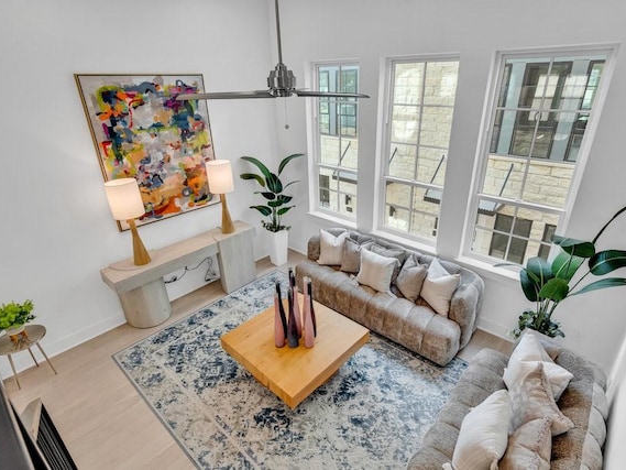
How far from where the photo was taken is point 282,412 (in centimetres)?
265

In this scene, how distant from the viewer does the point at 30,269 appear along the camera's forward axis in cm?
310

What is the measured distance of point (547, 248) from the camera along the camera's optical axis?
290 centimetres

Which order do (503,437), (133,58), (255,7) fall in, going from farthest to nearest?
(255,7) > (133,58) > (503,437)

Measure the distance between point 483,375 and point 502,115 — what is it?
208cm

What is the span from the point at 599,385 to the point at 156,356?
341 cm

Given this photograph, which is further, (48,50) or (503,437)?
(48,50)

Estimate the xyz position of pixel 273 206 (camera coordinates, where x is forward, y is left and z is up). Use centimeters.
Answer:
(441, 49, 36)

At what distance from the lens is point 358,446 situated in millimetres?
2380

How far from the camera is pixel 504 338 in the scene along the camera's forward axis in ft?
10.7

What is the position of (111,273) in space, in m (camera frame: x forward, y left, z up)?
(3.38, 1.91, -0.37)

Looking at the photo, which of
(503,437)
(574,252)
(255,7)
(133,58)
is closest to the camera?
(503,437)

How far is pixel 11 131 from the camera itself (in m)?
2.79

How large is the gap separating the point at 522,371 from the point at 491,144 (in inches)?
75.1

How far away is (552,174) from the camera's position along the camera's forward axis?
2.71 metres

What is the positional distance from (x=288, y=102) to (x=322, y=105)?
461mm

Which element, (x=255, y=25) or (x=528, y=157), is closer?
(x=528, y=157)

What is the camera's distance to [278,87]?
5.16 ft

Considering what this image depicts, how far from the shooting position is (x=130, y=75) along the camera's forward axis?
3242 millimetres

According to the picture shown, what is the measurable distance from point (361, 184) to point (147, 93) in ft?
7.63

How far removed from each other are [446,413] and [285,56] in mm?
3908

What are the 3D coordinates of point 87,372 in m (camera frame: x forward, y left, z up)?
(3.16, 2.00, -1.22)

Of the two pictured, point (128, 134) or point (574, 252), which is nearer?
point (574, 252)
